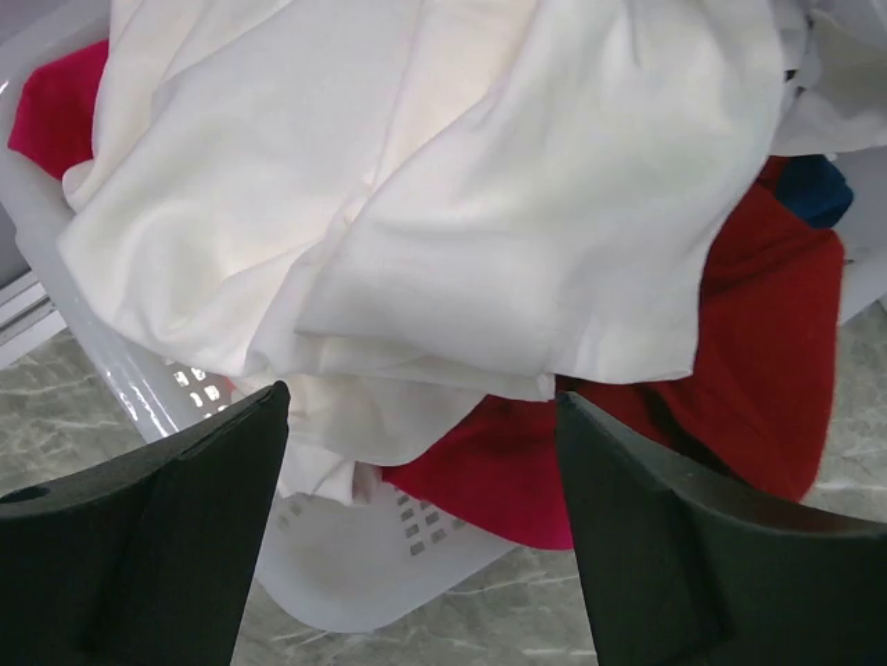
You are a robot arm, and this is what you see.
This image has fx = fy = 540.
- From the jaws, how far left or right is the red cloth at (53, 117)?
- 141 millimeters to the left
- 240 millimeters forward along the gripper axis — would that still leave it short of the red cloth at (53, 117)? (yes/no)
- No
